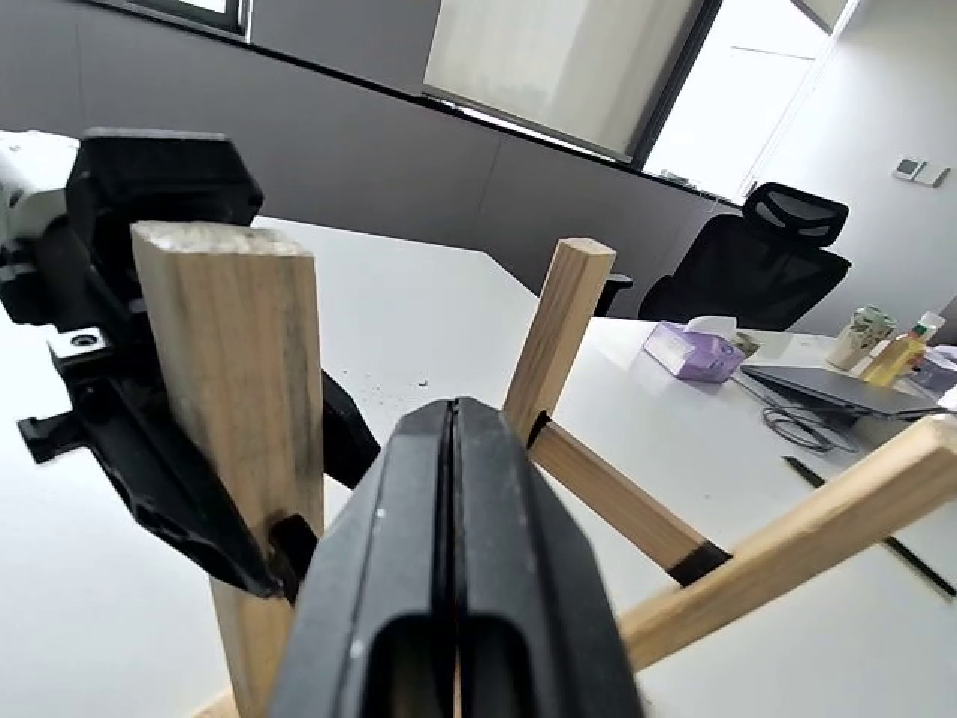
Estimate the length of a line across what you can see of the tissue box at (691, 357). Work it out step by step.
Actual span ≈ 7.9 cm
Endpoints: (686, 378), (699, 332)
Span in pixels = √((699 − 686)² + (378 − 332)²) = 48 px
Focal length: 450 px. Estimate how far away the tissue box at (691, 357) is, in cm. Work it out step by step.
Distance from the camera = focal length × actual span ÷ span in pixels = 450 × 7.9 ÷ 48 = 74.1 cm
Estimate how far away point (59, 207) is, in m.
0.134
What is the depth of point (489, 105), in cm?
149.4
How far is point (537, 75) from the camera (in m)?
1.500
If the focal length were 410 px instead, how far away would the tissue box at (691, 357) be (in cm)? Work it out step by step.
Distance from the camera = focal length × actual span ÷ span in pixels = 410 × 7.9 ÷ 48 = 67.5 cm
